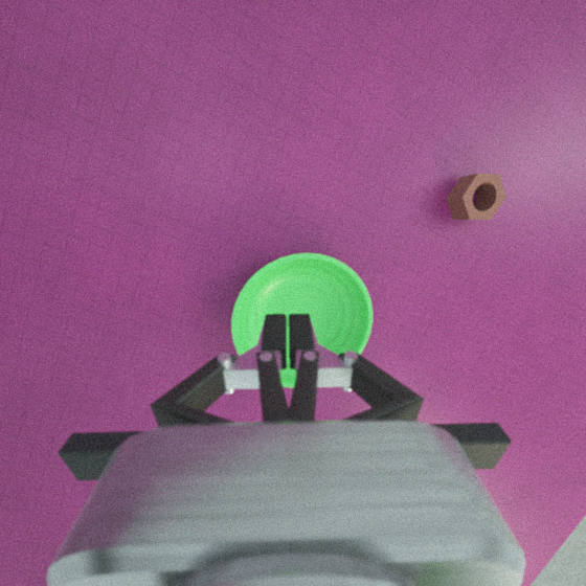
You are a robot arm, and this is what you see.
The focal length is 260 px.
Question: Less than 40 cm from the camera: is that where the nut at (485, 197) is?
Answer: Yes

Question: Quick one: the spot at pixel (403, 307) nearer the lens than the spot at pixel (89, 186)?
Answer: No

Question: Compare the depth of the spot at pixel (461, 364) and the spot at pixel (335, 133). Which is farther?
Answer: The spot at pixel (461, 364)

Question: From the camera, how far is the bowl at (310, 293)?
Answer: Around 20.5 cm

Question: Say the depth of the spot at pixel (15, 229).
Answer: Around 16.6 cm

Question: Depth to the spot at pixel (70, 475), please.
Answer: Around 21.6 cm

